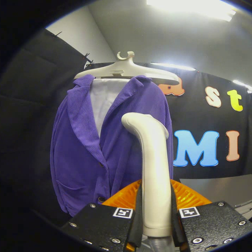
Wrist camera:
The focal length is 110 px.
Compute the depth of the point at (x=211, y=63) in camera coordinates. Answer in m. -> 1.84 m
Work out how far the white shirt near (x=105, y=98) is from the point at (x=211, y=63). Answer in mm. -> 3111 mm
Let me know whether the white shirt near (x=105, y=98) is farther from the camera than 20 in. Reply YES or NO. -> NO
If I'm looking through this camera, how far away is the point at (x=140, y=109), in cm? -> 27 cm
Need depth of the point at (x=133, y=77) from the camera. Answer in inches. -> 11 in
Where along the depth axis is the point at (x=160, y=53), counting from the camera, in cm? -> 228 cm
